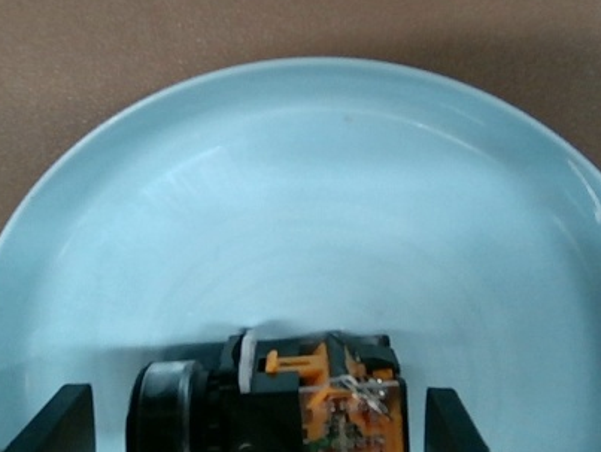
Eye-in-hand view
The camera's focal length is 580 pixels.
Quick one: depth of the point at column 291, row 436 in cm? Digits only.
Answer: 13.7
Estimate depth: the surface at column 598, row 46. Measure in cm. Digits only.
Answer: 14.4
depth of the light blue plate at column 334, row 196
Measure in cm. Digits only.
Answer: 14.8
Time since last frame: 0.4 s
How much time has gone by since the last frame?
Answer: It has been 0.4 s since the last frame.
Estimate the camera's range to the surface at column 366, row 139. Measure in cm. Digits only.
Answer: 14.2
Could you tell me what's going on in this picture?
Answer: A black device with orange parts inside sits on a light blue plate between two dark gripper fingers, with a brown surface behind.
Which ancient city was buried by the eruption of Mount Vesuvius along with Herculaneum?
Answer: Pompeii, in 79 AD
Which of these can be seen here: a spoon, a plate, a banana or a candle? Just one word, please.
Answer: Plate
